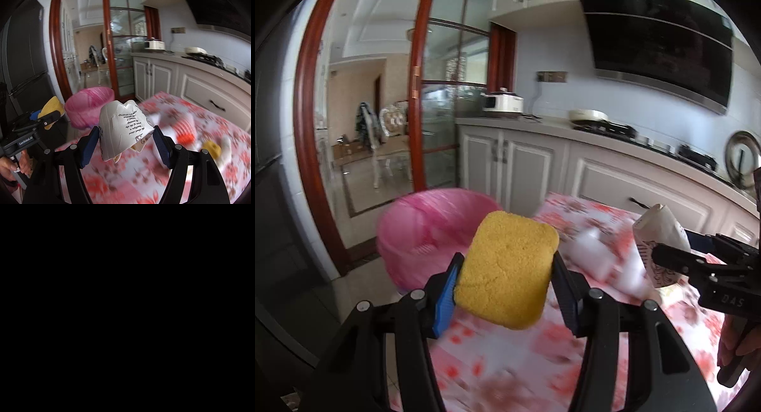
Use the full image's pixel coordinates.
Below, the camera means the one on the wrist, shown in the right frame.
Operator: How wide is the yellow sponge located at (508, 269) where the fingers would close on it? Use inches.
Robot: Looks like 1.9 inches.
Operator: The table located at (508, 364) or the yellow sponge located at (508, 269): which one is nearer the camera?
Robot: The yellow sponge, by the look of it.
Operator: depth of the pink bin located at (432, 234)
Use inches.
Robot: The camera is 18.0 inches from the pink bin located at (432, 234).
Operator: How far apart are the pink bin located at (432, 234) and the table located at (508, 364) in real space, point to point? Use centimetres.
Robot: ~35.5 centimetres
